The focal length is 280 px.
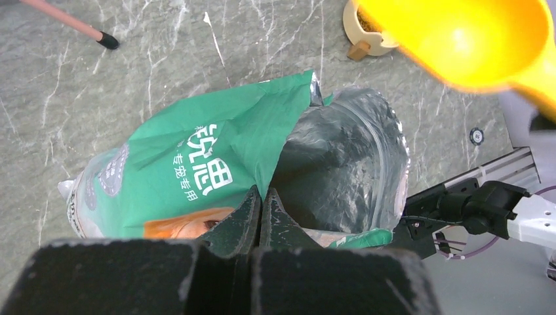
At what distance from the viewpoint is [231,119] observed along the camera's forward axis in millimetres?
160

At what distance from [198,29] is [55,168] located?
304mm

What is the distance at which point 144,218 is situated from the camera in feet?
0.531

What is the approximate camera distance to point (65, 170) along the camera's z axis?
40.6 cm

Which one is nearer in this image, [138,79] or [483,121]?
[138,79]

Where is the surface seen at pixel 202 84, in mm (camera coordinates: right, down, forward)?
(-123, -124, 467)

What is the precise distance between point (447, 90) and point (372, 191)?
1.770ft

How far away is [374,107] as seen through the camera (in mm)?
195

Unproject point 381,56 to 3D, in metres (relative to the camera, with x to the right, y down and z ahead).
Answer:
(0.210, -0.208, 0.568)

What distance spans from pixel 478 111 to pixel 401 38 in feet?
1.976

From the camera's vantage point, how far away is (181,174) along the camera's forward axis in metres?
0.153

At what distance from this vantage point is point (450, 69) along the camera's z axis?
0.173 m

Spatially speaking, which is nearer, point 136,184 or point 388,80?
point 136,184

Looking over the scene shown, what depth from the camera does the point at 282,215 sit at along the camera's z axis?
103 millimetres

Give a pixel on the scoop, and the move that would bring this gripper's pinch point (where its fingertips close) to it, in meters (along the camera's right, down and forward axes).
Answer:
(472, 39), offset (0.123, -0.089, 0.018)

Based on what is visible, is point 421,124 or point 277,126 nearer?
point 277,126

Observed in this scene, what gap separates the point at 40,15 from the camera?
0.407m

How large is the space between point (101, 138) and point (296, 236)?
435mm
